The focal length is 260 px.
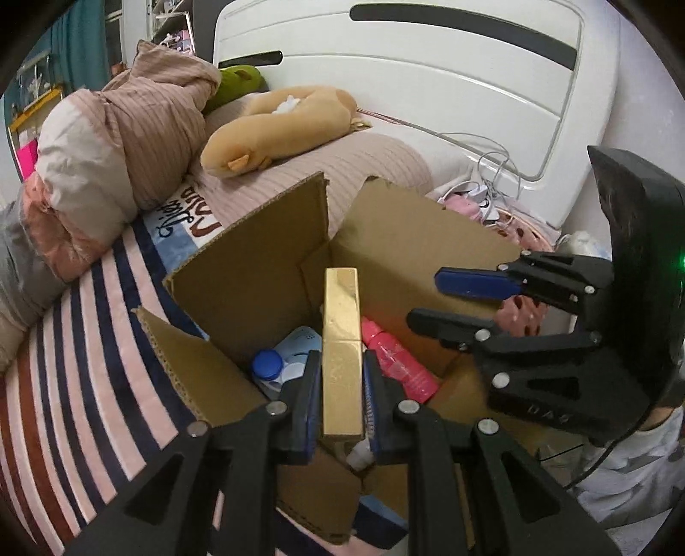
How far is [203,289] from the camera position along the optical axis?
0.142 metres

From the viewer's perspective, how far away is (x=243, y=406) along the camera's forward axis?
0.439ft

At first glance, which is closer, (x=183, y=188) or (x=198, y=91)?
(x=198, y=91)

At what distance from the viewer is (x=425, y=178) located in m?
0.354

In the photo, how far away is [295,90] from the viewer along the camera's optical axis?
1.503 feet

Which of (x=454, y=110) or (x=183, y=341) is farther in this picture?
(x=454, y=110)

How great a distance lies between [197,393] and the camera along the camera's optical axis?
0.310 ft

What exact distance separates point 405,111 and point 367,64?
6.37 inches

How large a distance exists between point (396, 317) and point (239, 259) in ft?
0.475

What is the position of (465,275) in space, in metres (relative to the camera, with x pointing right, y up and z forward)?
(0.080, 0.009, 0.157)

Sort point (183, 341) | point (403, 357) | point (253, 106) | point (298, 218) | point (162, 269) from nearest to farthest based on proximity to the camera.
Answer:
point (183, 341) < point (298, 218) < point (403, 357) < point (162, 269) < point (253, 106)

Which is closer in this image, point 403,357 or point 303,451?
point 303,451

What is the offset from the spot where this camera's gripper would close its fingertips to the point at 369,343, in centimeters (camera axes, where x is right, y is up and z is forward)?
(2.7, -1.8, 12.2)

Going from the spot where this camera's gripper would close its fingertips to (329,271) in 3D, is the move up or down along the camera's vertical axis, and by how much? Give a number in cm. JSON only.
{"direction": "up", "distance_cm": 4.4}

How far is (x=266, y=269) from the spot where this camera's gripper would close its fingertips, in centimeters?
8.8

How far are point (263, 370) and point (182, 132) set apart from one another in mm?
478

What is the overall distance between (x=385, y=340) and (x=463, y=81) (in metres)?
0.512

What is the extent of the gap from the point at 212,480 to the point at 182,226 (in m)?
0.485

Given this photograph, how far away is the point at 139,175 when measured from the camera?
361 millimetres

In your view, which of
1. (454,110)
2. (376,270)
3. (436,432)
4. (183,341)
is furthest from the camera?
(454,110)

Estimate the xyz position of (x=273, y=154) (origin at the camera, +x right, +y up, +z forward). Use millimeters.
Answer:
(-108, 215, 370)

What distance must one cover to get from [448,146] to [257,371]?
463 millimetres

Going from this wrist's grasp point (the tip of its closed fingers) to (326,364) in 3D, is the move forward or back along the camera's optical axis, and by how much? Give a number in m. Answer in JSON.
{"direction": "back", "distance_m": 0.021}

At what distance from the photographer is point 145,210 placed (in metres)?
0.448

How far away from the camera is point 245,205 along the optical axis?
0.356 metres

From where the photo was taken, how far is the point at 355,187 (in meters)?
0.318

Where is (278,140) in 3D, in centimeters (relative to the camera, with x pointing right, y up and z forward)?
(-9.9, 23.5, 35.8)
